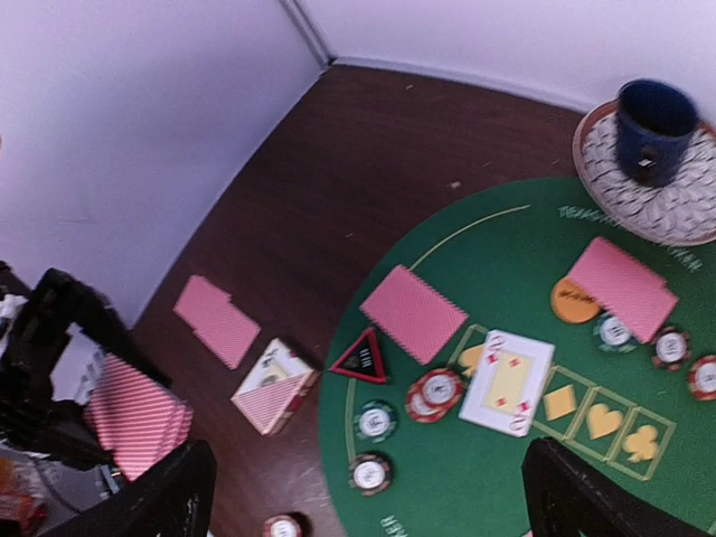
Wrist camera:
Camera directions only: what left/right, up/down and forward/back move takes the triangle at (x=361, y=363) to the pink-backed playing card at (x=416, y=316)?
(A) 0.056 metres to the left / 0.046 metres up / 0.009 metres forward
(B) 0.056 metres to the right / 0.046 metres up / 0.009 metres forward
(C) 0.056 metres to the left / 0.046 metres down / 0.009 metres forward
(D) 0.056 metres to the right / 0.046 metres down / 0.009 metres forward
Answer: (B)
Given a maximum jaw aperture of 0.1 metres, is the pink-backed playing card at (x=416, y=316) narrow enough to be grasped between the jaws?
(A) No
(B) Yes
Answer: (B)
